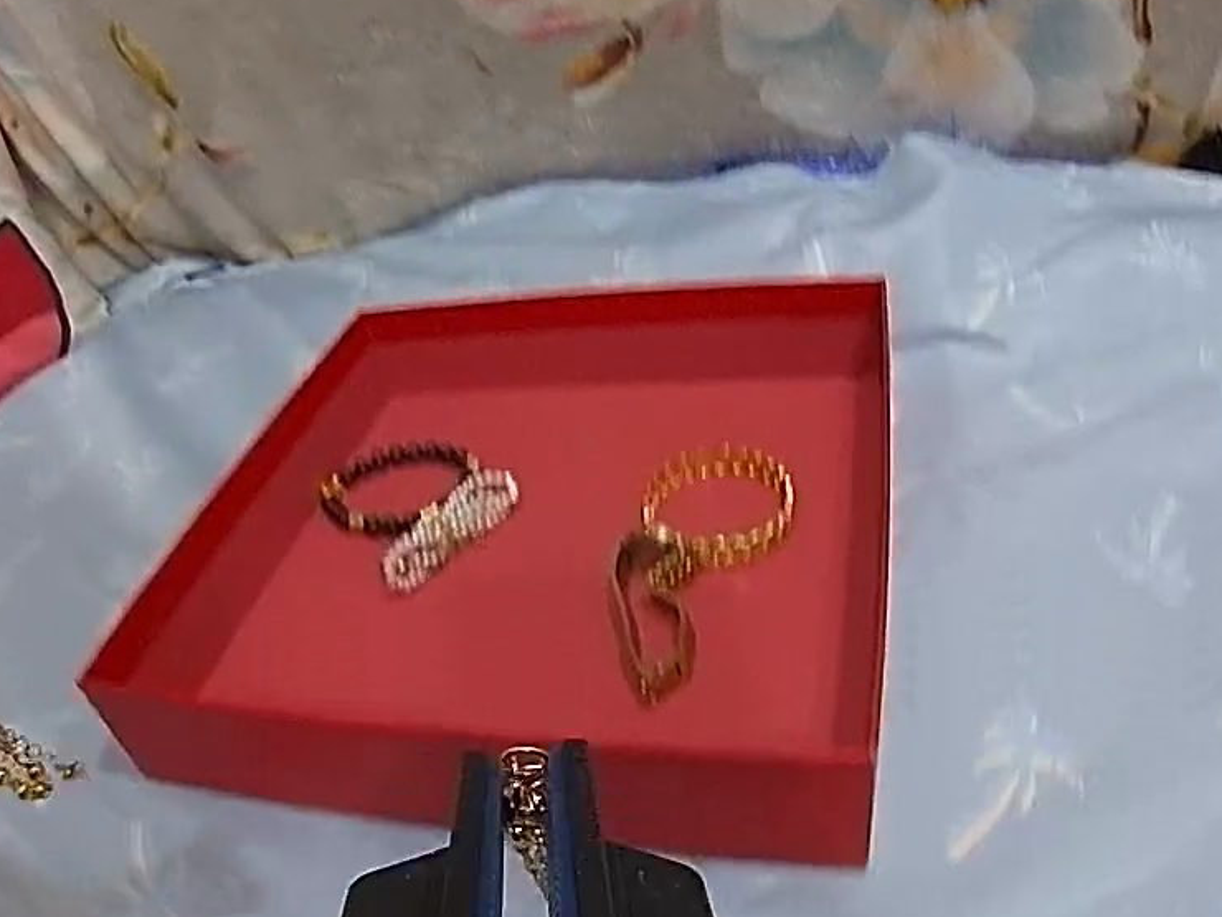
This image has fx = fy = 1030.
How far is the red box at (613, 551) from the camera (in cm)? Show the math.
Real size ≈ 24.9 cm
Opposite edges: (197, 517), (885, 574)
Size in the image = √((885 - 197)² + (574 - 517)²) = 690 px
Distance = focal length × real size / size in the image = 1030 × 24.9 / 690 = 37.2 cm
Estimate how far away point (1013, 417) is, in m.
0.371
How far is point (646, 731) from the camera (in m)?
0.307
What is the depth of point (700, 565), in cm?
35.3
